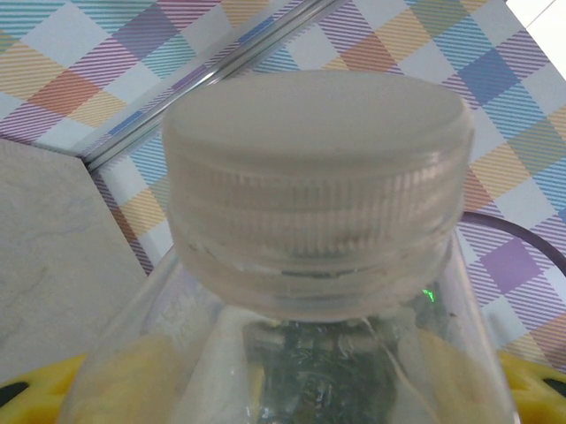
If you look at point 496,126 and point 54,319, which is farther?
point 496,126

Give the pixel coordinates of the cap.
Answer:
[315, 176]

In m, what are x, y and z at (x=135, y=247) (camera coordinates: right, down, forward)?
(-0.333, 0.081, 0.810)

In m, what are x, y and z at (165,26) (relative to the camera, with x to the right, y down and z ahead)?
(-0.190, -0.316, 0.584)

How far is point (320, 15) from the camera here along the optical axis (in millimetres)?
736

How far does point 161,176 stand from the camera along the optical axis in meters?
0.810

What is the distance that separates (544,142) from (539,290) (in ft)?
0.928

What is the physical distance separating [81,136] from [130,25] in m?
0.286

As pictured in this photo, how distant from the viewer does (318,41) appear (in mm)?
733

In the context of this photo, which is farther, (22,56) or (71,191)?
(71,191)

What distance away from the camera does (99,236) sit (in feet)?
2.169

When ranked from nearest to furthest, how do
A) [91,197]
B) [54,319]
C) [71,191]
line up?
1. [54,319]
2. [71,191]
3. [91,197]

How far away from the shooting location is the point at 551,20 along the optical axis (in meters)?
0.659

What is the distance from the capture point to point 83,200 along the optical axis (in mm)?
679

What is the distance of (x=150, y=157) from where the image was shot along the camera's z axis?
0.813 metres

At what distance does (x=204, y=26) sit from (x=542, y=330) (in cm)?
85.8

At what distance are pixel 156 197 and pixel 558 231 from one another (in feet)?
2.748

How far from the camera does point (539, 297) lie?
654mm
